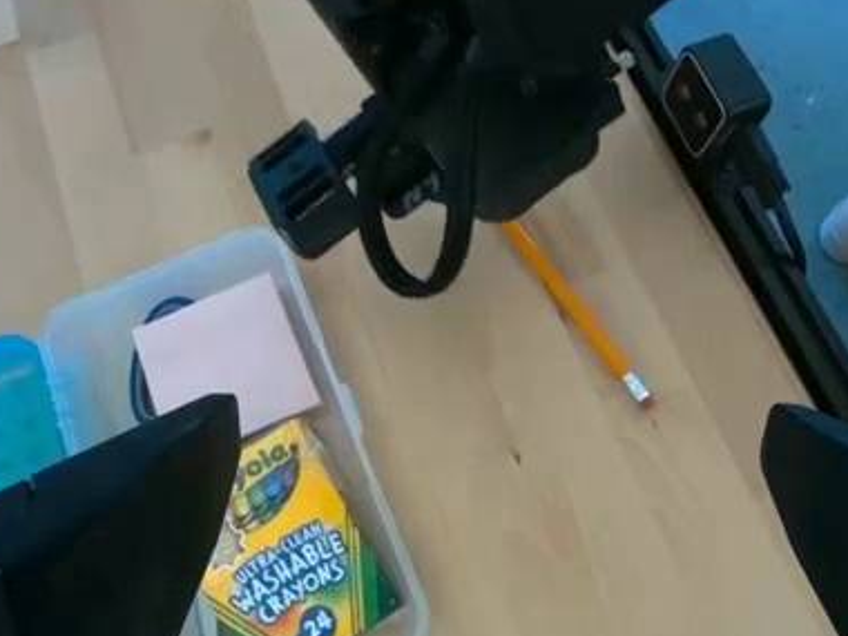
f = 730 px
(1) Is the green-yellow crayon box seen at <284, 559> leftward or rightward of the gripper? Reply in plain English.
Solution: In the photo, the green-yellow crayon box seen at <284, 559> is found to the left of the gripper.
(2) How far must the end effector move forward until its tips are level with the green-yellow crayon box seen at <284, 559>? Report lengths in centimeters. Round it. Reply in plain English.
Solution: Only counting the approach direction, the green-yellow crayon box seen at <284, 559> is forward of the fingertip plane by 16 cm.
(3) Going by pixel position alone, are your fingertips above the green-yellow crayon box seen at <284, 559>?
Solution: Yes.
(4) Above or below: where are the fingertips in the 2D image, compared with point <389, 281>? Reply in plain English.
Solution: The fingertips appear below point <389, 281> in the 2D image.
